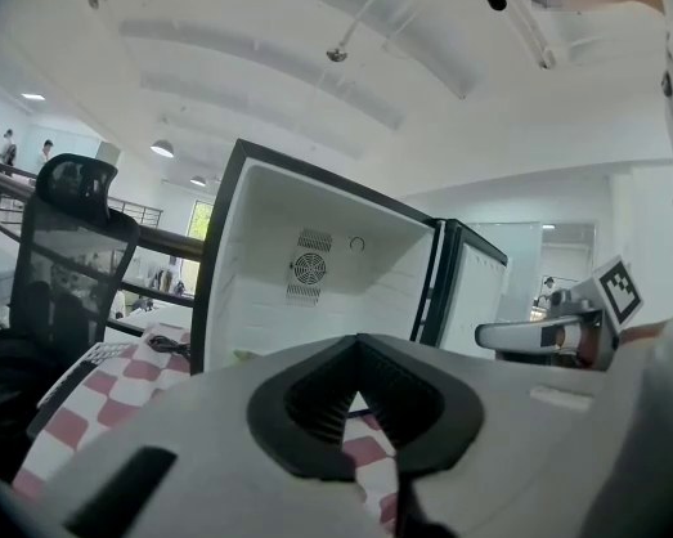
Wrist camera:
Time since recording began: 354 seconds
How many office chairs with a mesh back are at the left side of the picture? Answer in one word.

One

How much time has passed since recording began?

354 seconds

Could you estimate how far the surface at x=215, y=240 is from the camera (cm)? Reply in plain English.

Roughly 23.6 centimetres.

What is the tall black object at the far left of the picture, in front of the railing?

A mesh office chair

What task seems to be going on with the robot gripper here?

Working at an open mini fridge

